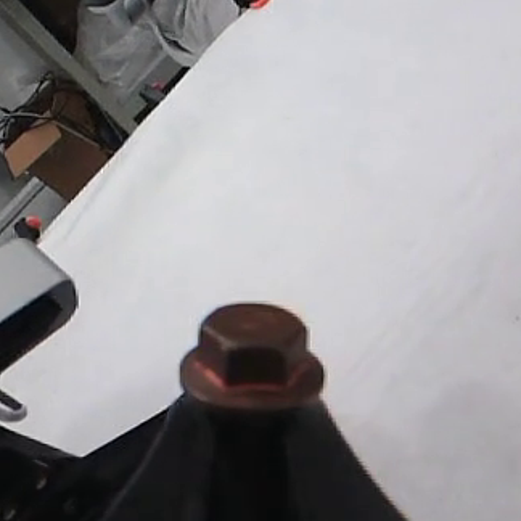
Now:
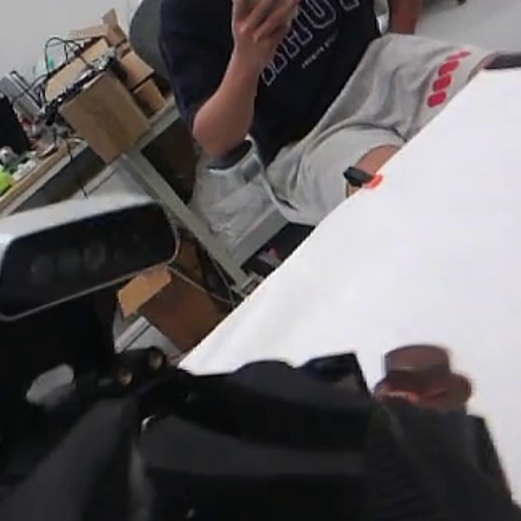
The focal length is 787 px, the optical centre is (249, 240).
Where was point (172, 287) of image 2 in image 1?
[63, 143]
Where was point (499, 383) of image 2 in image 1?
[399, 199]
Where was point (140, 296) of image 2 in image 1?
[30, 155]
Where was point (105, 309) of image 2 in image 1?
moved
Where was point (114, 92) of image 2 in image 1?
out of view
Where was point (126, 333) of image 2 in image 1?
[18, 197]
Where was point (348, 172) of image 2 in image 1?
out of view
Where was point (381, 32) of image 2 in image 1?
out of view
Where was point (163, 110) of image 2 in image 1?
out of view
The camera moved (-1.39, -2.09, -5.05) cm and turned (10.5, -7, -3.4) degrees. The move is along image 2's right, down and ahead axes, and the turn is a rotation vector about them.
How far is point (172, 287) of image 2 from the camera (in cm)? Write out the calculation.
Same point in image 1: (63, 143)
Lens distortion: small
With the camera's turn undone = (63, 143) rotated by (-10.5, 7, 3.4) degrees = (165, 281)
Shift in x = 165 − 172 = -7 px, too small to triangulate
Depth ≈ 250.2 cm
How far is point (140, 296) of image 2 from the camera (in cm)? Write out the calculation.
Same point in image 1: (30, 155)
Lens distortion: small
With the camera's turn undone = (30, 155) rotated by (-10.5, 7, 3.4) degrees = (133, 290)
Shift in x = 133 − 140 = -7 px, too small to triangulate
Depth ≈ 253.0 cm
